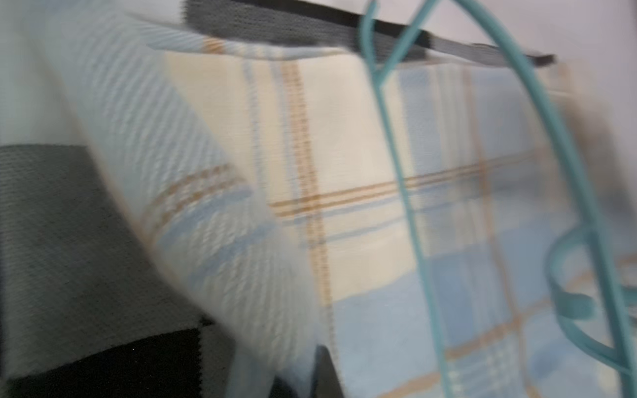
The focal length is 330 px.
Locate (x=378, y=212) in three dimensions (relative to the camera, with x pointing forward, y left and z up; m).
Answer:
(0.177, -0.031, -0.006)

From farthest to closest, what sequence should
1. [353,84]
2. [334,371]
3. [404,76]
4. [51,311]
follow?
[404,76] > [353,84] > [51,311] > [334,371]

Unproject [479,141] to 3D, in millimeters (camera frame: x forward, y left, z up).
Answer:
(233, -112, 39)

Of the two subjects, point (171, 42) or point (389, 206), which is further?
point (389, 206)

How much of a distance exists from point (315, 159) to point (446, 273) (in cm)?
10.9

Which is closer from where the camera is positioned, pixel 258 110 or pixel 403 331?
pixel 258 110

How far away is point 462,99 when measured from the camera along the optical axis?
0.738ft

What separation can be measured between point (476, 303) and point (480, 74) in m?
0.149

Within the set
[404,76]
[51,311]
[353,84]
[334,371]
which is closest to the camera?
[334,371]

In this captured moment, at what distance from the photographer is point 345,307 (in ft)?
0.539

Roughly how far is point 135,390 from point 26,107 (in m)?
0.110

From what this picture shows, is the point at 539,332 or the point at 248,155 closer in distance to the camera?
the point at 248,155

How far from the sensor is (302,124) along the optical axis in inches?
6.22

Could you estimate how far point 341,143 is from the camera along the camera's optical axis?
16.8 cm

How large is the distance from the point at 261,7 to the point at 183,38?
0.054m

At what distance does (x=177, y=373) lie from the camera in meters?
0.142

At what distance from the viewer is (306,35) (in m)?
0.188

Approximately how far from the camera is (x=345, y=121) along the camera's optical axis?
0.170 meters

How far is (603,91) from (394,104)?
433mm

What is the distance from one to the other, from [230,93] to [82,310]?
3.89 inches

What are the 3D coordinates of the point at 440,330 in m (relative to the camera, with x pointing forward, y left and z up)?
(0.199, -0.069, -0.070)

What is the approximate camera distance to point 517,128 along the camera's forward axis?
0.261 m

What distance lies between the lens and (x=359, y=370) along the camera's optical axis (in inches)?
6.56
